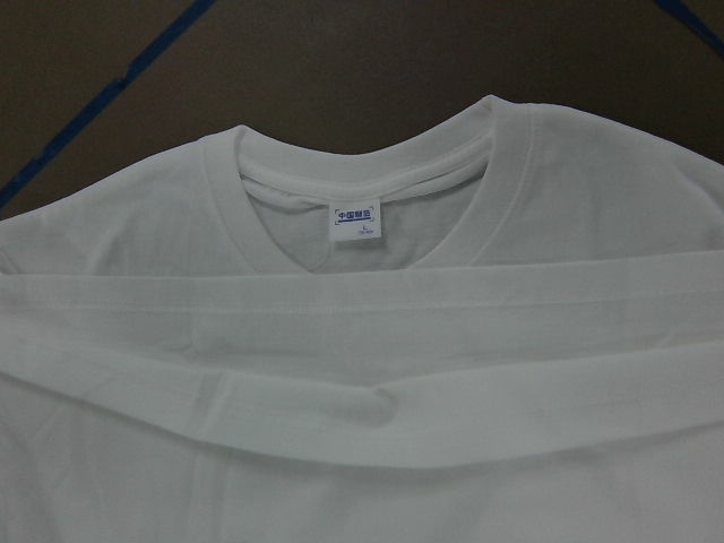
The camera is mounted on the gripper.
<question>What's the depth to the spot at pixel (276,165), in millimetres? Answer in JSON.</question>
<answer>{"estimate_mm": 313}</answer>
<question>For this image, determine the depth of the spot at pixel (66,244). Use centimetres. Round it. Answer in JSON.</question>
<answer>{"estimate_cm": 33}</answer>
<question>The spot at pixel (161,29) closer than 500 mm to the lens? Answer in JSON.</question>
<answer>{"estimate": true}</answer>
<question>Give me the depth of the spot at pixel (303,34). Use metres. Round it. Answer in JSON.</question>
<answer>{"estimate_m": 0.32}</answer>
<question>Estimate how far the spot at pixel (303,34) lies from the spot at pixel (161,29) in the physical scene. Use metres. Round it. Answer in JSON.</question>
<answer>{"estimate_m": 0.09}</answer>
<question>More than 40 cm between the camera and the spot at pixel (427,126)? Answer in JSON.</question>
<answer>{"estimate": false}</answer>
